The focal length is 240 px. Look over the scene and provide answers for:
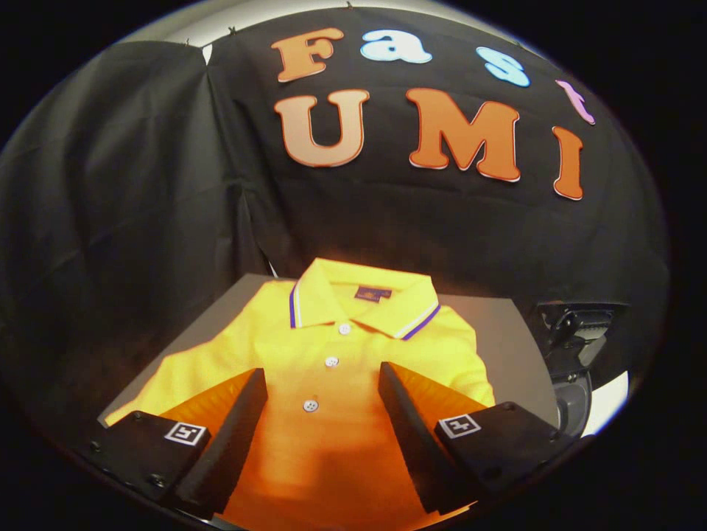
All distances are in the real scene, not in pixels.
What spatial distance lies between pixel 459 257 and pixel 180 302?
0.990 meters

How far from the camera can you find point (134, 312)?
0.466 metres

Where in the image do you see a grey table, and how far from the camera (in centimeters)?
(505,331), 25.9 centimeters

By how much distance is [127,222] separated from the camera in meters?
0.414

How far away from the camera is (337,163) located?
2.328 ft

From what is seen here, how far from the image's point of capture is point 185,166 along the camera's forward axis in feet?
1.860

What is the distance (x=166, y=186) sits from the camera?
520mm

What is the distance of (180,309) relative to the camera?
2.086 ft

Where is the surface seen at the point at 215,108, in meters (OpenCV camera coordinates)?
(-0.494, -0.709, 0.587)

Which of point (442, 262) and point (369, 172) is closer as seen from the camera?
point (369, 172)

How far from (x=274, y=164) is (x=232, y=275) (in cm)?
51.7

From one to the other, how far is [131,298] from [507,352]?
34.18 inches

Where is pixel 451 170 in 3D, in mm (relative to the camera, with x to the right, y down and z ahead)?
(318, -338, 648)

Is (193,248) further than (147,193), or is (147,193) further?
(193,248)

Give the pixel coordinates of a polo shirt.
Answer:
[328,355]

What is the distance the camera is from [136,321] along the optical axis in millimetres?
472

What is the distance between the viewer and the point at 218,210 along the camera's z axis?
73.5cm

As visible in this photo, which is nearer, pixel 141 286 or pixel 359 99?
pixel 141 286

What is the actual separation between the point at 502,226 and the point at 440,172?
0.305 metres
